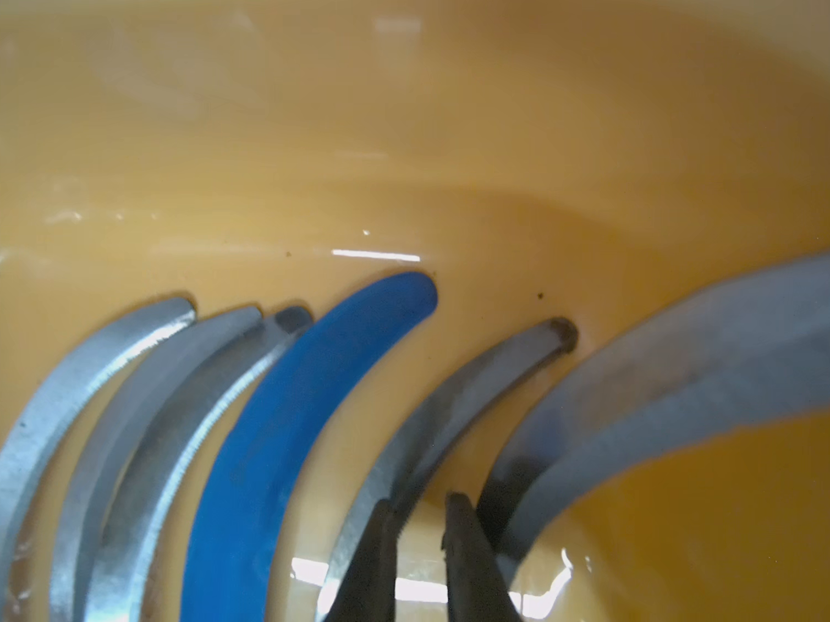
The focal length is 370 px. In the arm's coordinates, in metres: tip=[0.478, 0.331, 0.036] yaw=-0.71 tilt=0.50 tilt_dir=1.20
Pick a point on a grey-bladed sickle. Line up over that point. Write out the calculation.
Grey-bladed sickle: pixel (148, 325)
Where the gripper would land: (403, 496)
Error right in the image ≈ -0.065 m
Error up in the image ≈ 0.045 m
Image right, in the arm's axes = (cos(yaw), sin(yaw)) = (cos(-0.71), sin(-0.71)) = (0.758, -0.652)
Image up, in the arm's axes = (-sin(yaw), cos(yaw)) = (0.652, 0.758)
Move = error right · image right + error up · image up = -0.065 · (0.758, -0.652) + 0.045 · (0.652, 0.758) = (-0.020, 0.076) m
Target = tip + move = (0.478, 0.331) + (-0.020, 0.076) = (0.458, 0.407) m
Length of the move = √((-0.020)² + 0.076²) = 0.079 m
Already lined up (within 0.02 m)? 0.079 ≥ 0.02, so no
